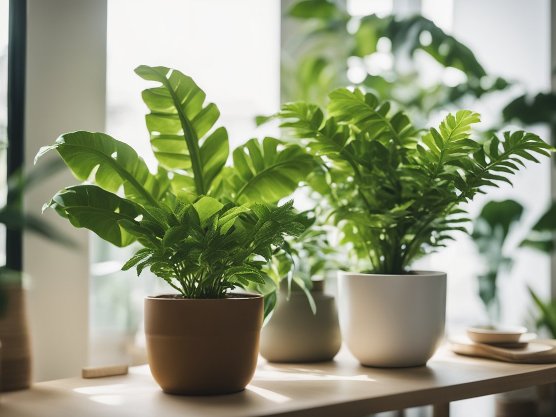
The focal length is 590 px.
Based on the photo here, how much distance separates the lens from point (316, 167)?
1.12m

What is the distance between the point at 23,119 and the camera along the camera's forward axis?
50.3 inches

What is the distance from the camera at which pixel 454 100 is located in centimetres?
200

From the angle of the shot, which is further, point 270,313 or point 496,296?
point 496,296

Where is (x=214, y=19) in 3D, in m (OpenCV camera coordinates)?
(-0.19, -0.56, 1.76)

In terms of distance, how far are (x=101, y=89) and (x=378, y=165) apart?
2.35ft

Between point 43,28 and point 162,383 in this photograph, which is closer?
point 162,383

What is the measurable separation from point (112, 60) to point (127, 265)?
0.85 m

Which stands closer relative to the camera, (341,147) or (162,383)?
(162,383)

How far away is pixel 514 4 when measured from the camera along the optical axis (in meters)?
2.34

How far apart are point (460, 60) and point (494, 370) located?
1112mm

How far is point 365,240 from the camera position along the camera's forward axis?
114cm

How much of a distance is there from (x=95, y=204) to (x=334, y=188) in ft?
1.61

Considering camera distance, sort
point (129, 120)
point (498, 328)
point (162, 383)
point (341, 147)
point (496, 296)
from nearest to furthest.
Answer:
point (162, 383), point (341, 147), point (498, 328), point (129, 120), point (496, 296)

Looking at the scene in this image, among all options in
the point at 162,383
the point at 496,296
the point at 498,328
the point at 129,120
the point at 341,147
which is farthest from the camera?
the point at 496,296

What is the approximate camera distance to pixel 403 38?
1.86 m

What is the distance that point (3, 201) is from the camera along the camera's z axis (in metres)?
1.11

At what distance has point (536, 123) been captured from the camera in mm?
2013

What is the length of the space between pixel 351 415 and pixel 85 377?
0.49 m

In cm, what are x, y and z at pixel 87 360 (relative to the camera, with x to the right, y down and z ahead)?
(-44, 35, 139)

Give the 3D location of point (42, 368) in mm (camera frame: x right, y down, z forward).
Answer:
(-526, 358, 1327)

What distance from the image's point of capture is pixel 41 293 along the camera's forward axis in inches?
51.6

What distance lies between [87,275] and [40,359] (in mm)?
207
